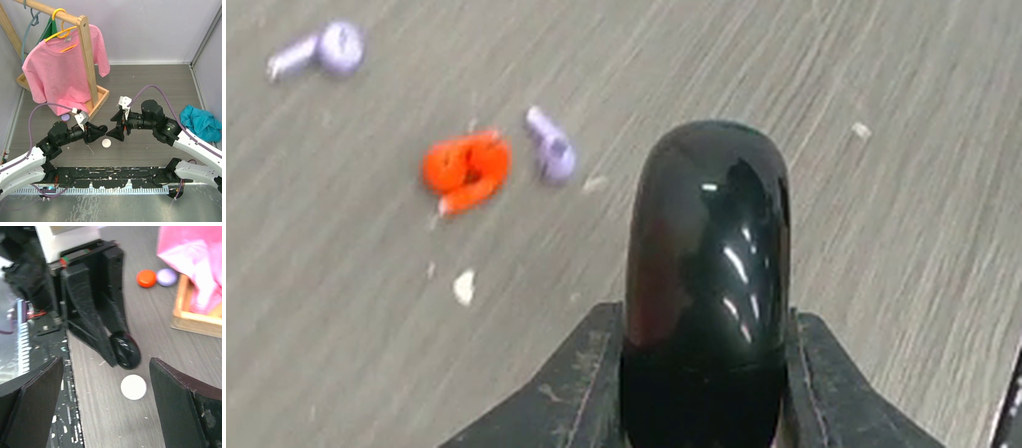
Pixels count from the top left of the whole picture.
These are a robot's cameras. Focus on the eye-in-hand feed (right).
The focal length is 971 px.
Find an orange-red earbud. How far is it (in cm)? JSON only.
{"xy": [465, 168], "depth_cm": 34.1}
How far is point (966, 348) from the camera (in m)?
0.375
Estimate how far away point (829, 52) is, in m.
0.436
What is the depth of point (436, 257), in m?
0.328
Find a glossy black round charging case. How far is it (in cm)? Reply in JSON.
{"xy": [709, 301], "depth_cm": 11.4}
